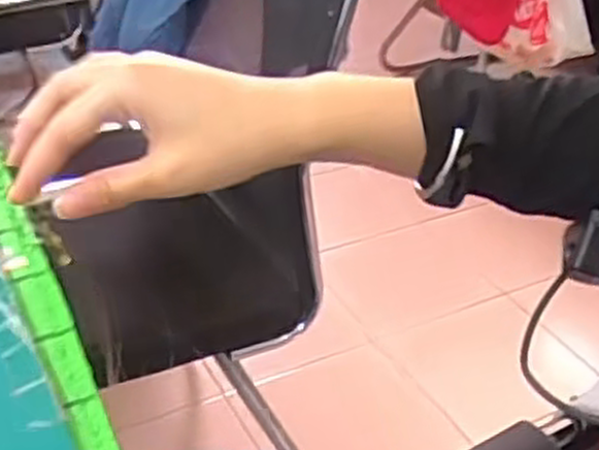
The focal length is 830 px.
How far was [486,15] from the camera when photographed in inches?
81.25

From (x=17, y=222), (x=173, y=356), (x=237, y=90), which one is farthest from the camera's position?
(x=173, y=356)

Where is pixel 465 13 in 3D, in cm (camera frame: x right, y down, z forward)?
(40.5, -51.0, 202.3)

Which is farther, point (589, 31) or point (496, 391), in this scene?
point (589, 31)

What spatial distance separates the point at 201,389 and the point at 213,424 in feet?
0.22

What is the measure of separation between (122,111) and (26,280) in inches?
3.58

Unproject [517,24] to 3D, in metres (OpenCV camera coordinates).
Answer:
(0.547, -0.501, 2.074)

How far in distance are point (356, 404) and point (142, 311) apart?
81.9 centimetres

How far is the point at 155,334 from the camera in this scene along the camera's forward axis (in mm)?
872

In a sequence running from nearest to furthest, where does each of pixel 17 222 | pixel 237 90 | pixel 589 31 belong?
pixel 237 90 < pixel 17 222 < pixel 589 31

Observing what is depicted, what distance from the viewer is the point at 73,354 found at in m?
0.35

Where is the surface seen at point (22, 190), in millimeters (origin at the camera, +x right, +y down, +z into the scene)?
(-132, -16, 411)

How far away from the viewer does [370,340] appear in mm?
1604

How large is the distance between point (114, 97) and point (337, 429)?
1263 mm

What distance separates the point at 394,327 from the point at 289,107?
4.187ft

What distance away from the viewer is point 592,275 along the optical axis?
385 mm

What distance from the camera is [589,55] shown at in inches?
87.79

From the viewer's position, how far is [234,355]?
92.6 centimetres

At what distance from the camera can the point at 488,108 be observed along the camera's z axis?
38.5 cm

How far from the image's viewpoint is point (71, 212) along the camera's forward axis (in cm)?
41.3

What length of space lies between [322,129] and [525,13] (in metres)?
1.84

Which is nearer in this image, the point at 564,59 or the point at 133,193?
the point at 133,193
